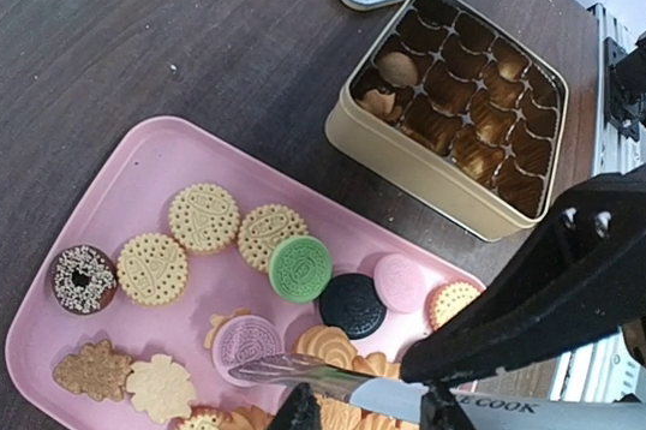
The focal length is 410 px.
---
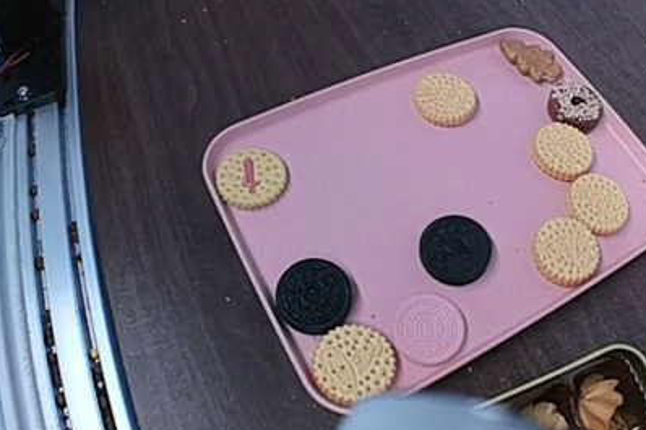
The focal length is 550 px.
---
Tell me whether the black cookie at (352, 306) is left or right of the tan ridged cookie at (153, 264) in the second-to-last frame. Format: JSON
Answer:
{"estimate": "right"}
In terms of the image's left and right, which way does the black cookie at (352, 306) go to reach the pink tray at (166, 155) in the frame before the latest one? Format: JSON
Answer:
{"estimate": "left"}
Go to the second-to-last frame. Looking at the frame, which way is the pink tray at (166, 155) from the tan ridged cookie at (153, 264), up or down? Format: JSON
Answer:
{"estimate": "up"}
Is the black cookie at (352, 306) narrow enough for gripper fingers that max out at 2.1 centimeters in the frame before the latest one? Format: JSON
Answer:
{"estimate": false}
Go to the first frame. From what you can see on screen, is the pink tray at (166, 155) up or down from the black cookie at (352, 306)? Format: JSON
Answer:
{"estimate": "up"}
